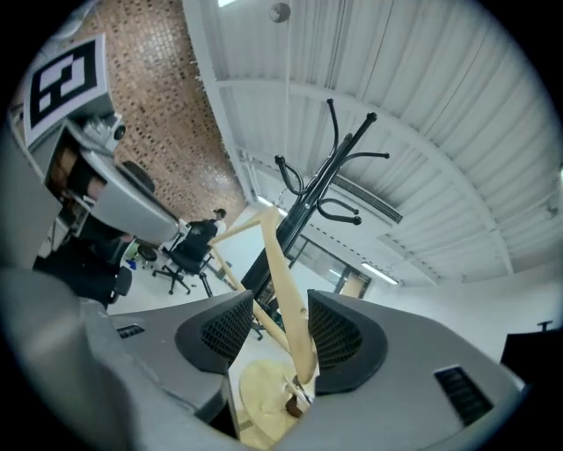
Query: Depth estimate for the point at (237, 137), please. (in meters) Format: JSON
Result: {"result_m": 4.34}
Query: Distance, the point at (210, 148) to the point at (197, 140) in meters? Format: JSON
Result: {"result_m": 0.56}
Query: Can you tell how far the point at (210, 148) is from the camera in meters? Format: JSON
Result: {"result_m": 3.56}
